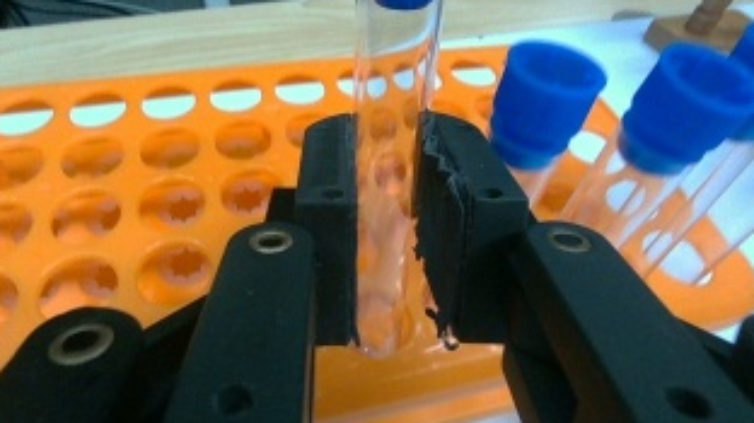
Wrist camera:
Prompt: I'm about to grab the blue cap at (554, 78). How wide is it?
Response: Somewhere near 0.6 inches.

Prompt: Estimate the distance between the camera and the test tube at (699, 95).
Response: I'd estimate 3.1 inches.

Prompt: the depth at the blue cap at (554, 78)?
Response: Roughly 3.4 inches.

